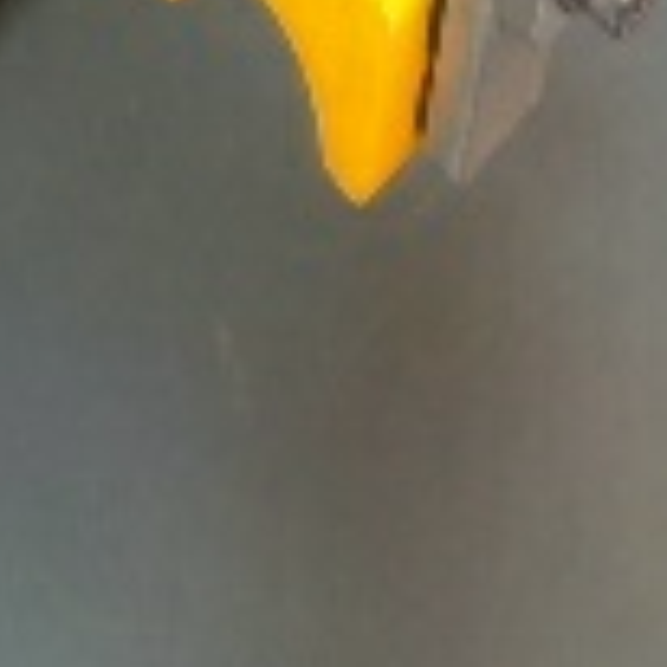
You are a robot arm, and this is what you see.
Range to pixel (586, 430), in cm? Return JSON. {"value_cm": 20.4}
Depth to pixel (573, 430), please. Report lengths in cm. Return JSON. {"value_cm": 20.4}
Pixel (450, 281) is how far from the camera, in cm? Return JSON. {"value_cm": 21.7}
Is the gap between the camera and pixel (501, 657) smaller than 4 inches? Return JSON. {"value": false}
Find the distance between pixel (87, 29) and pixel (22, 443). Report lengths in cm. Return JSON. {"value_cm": 8.5}
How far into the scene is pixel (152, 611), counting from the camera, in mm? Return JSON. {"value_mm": 185}
